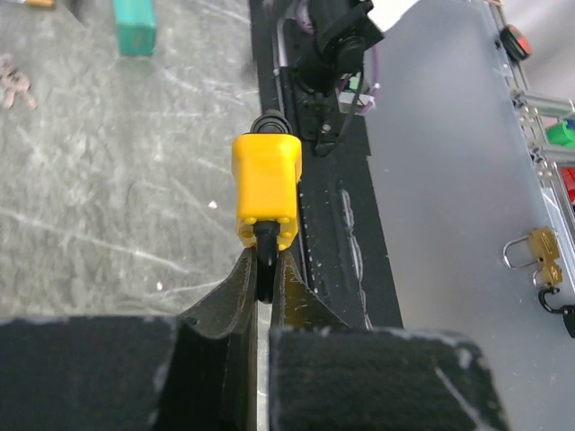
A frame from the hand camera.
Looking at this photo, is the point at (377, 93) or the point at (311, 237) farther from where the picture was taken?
the point at (377, 93)
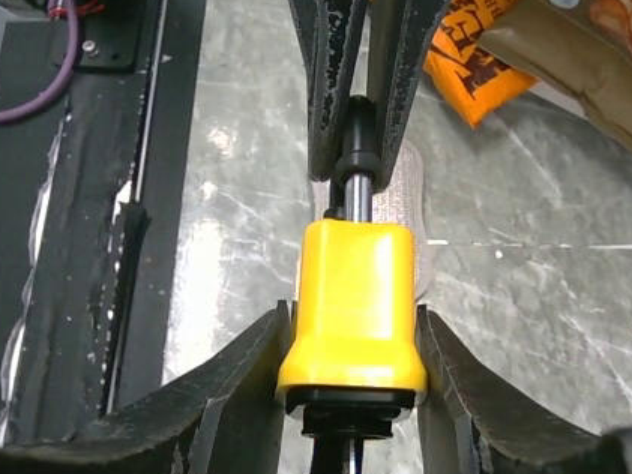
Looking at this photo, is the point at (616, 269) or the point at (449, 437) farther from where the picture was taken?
the point at (616, 269)
